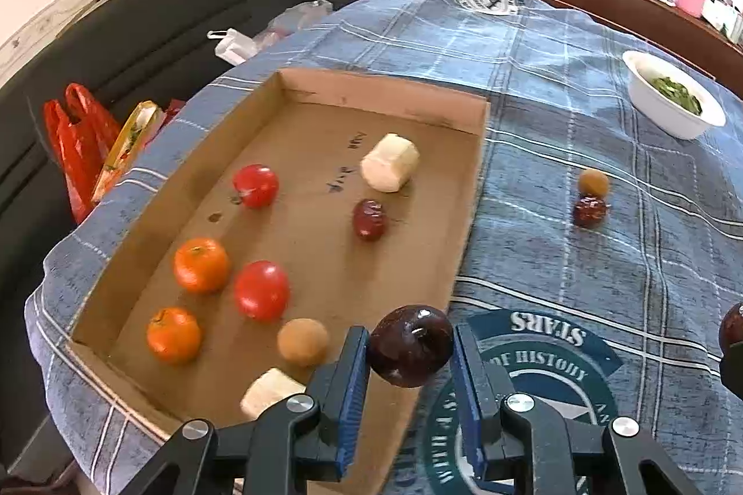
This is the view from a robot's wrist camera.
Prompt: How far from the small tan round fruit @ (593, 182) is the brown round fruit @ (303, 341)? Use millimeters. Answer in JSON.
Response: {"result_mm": 235}

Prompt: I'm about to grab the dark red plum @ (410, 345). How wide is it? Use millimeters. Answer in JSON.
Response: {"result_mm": 30}

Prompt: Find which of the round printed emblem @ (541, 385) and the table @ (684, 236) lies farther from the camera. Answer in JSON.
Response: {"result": "table"}

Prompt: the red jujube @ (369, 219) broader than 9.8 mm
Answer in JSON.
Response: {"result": true}

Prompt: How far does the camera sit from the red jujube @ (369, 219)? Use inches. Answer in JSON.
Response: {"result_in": 8.6}

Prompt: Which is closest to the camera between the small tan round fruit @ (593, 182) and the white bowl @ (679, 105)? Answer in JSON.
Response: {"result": "small tan round fruit"}

